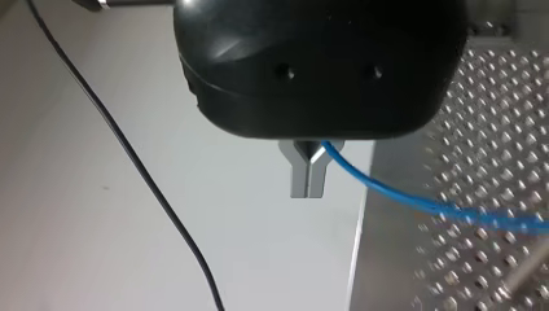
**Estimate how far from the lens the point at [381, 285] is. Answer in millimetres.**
approx. 309 millimetres

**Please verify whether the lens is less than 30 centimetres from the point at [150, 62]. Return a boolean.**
false

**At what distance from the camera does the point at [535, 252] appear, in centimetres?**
approx. 23.2 centimetres

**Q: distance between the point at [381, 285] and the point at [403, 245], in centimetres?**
approx. 3.8 centimetres

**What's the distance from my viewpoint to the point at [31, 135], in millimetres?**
approx. 533 millimetres

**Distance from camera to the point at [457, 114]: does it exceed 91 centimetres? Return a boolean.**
false

